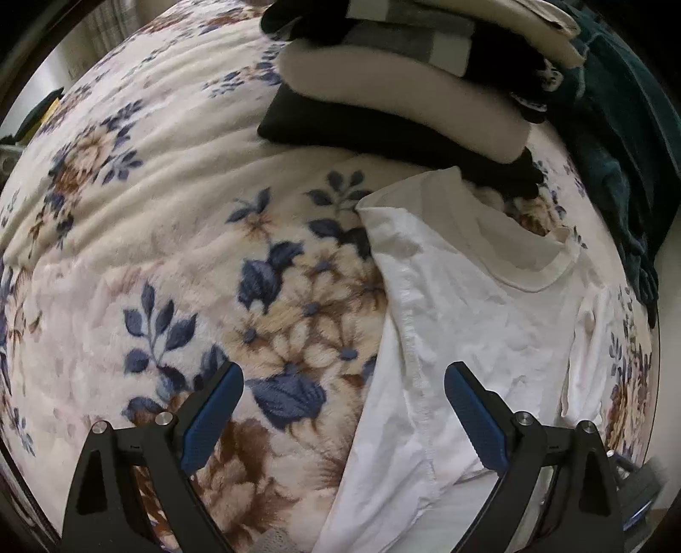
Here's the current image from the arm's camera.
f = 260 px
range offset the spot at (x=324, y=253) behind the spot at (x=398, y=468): 5.6 centimeters
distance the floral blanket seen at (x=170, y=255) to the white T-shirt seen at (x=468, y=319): 23.1 centimeters
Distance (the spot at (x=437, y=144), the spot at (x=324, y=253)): 15.2 centimeters
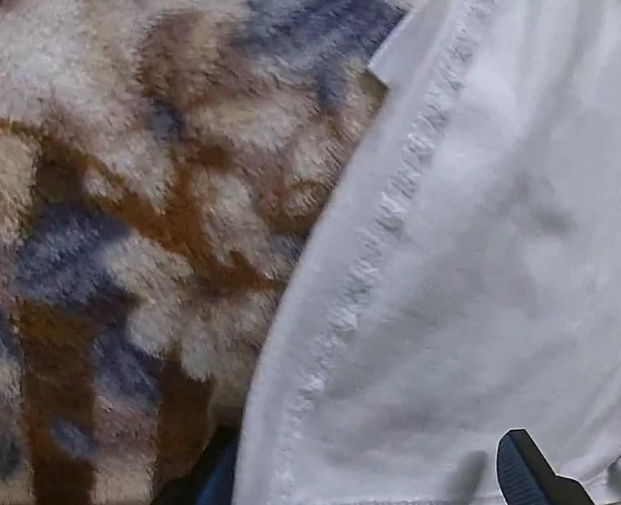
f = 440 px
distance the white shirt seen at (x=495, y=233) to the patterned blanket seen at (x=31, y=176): 11.0 centimeters
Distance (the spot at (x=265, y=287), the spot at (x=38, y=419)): 5.9 centimeters
